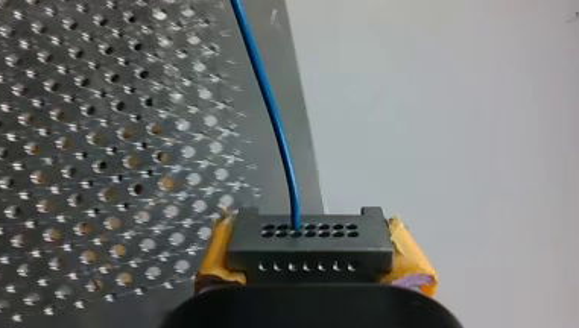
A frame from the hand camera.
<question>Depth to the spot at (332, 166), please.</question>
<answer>14.2 inches.</answer>
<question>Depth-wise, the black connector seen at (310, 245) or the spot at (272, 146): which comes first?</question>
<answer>The black connector seen at (310, 245).</answer>
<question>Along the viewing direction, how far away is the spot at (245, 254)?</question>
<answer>4.4 inches.</answer>
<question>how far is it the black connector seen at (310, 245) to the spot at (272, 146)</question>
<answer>9.2 inches.</answer>
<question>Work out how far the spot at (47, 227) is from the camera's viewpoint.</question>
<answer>12.5 inches.</answer>
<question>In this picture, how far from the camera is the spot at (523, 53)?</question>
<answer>15.3 inches.</answer>
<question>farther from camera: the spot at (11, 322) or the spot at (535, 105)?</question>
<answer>The spot at (535, 105).</answer>
